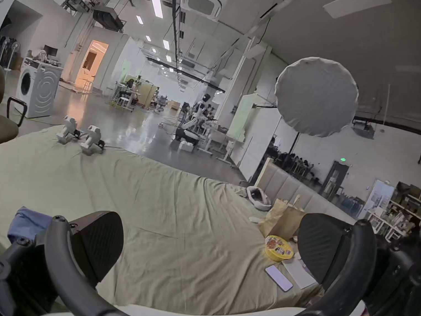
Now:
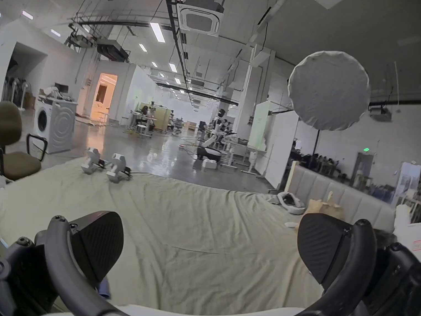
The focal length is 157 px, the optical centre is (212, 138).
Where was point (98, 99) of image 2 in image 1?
[85, 66]
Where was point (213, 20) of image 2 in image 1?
[216, 5]
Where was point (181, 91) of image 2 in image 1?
[171, 69]
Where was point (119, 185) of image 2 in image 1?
[92, 158]
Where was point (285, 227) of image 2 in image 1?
[248, 221]
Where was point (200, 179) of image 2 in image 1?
[174, 161]
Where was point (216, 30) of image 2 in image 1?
[216, 15]
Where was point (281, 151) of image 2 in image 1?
[258, 145]
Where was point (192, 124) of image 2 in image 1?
[176, 104]
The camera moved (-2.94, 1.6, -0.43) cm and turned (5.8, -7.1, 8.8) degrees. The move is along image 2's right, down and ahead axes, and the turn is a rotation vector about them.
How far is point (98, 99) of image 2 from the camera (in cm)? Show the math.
In image 1: (85, 66)
Lens distortion: too large to triangulate
Depth by eye ≈ 618.5 cm
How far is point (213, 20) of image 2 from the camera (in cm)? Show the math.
In image 1: (216, 5)
Lens distortion: too large to triangulate
Depth by eye ≈ 282.4 cm
